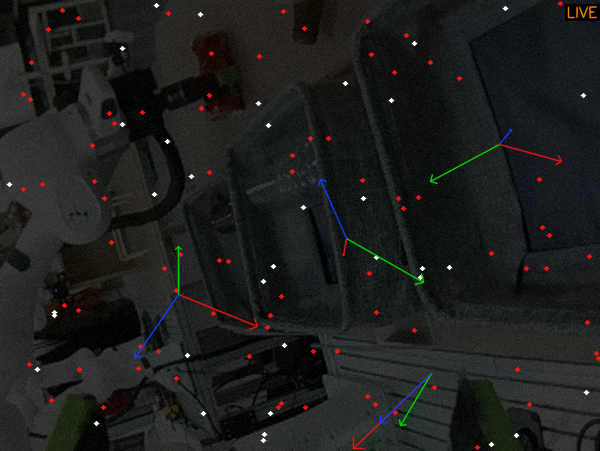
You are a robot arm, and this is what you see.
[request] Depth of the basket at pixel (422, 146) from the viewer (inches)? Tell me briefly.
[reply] I'd say 18.7 inches.
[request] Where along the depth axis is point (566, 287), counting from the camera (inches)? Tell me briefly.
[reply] Estimated at 16.5 inches.
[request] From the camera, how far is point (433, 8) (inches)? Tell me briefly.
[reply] Its depth is about 16.8 inches.
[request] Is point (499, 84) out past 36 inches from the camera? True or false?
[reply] False
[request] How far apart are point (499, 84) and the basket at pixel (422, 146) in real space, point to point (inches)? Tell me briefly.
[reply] Somewhere around 2.9 inches.
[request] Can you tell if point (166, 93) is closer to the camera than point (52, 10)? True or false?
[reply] True
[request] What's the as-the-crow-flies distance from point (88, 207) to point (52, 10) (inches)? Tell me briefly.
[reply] The distance is about 196.8 inches.
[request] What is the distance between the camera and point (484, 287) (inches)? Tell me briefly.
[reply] About 18.6 inches.
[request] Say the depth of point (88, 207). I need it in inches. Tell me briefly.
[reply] Estimated at 30.6 inches.
